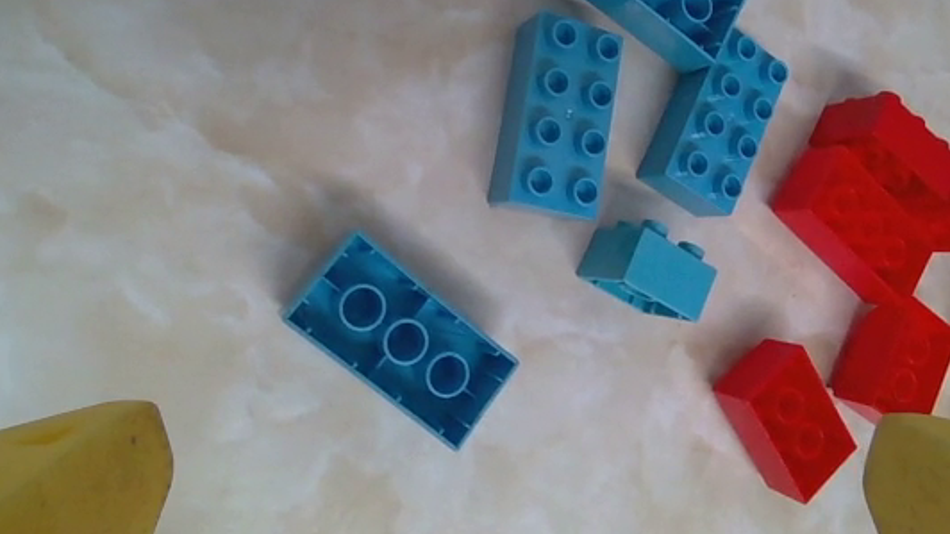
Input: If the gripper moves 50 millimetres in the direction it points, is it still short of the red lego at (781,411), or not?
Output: yes
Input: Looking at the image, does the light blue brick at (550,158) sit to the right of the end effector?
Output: yes
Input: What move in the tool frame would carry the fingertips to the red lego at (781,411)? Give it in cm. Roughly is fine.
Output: The gripper should go 9 centimetres to the right, 11 centimetres down and 12 centimetres forward.
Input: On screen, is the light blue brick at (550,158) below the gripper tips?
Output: No.
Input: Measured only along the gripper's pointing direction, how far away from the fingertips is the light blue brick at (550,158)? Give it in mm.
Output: About 137 millimetres along the axis.
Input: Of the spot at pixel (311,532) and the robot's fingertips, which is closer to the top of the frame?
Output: The robot's fingertips are closer to the top edge than the spot at pixel (311,532).
